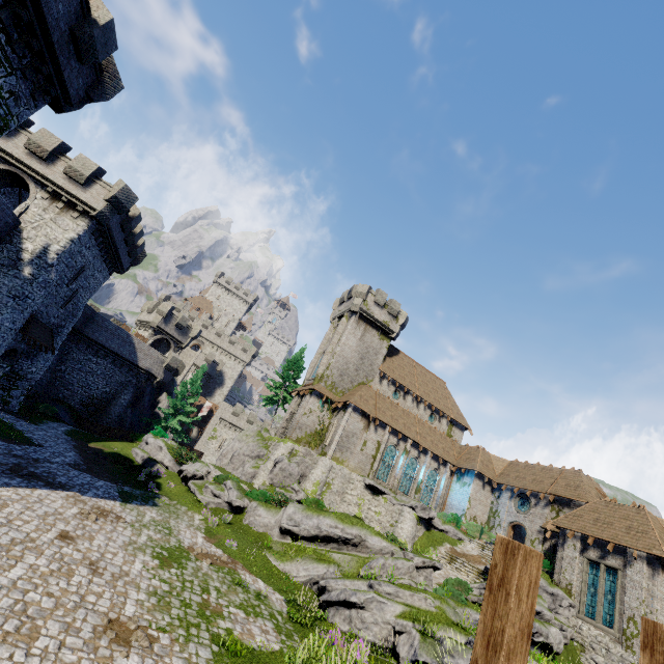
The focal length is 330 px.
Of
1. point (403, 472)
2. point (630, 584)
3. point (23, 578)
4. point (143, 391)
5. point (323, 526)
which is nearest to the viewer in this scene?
point (23, 578)

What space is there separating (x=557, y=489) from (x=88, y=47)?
43335mm

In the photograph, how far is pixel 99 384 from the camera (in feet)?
120

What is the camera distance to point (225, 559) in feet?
50.4

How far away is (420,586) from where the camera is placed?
17.0 m

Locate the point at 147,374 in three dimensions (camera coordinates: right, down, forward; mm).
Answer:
(-22292, 5086, 40188)

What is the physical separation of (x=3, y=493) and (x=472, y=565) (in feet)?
94.6

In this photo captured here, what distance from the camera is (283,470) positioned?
30.1 meters

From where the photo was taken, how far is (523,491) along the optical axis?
107ft

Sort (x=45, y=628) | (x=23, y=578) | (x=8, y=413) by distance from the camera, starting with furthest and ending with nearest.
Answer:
1. (x=8, y=413)
2. (x=23, y=578)
3. (x=45, y=628)

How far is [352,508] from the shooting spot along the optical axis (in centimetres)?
3011

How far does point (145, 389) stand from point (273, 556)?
29.9m

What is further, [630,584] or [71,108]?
[630,584]

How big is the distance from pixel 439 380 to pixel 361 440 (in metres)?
18.7

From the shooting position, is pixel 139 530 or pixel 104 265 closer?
pixel 139 530

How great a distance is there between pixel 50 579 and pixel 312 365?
108 ft

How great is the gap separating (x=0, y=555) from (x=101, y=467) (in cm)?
1639

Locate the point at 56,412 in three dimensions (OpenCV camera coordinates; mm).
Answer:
(-27250, 7954, 32844)

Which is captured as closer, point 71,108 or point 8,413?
point 71,108

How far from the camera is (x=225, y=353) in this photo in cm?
6719

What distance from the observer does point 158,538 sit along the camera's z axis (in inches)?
553

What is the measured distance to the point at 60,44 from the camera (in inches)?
495

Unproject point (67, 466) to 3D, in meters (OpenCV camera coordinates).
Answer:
(-14.97, 7.62, 18.83)
